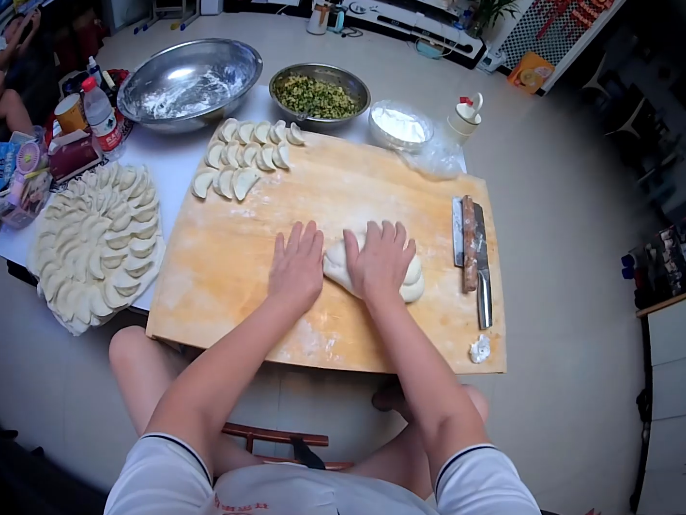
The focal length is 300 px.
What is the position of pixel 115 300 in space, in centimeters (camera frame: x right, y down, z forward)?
(-42.4, 7.8, 42.7)

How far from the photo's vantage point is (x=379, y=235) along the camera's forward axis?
19.17 inches

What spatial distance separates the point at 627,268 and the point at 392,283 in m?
2.458

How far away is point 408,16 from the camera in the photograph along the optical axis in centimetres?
156.1

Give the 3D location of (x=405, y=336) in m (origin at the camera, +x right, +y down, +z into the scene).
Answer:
(0.086, 0.110, 0.396)

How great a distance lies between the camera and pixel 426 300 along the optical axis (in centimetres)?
55.0

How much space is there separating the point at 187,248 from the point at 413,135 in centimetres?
61.9

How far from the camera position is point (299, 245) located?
1.698 feet

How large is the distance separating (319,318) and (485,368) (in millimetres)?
339

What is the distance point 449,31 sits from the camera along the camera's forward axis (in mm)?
1644

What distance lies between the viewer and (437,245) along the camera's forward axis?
596mm

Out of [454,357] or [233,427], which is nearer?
[454,357]

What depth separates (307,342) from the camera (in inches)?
18.28

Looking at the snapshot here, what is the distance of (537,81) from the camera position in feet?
6.589

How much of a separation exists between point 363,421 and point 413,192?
69.7 cm

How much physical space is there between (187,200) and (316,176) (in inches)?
10.57

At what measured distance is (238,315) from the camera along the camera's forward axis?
1.491ft

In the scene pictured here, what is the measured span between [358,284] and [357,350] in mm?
114

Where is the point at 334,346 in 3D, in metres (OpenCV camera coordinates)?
(-0.015, 0.149, 0.482)
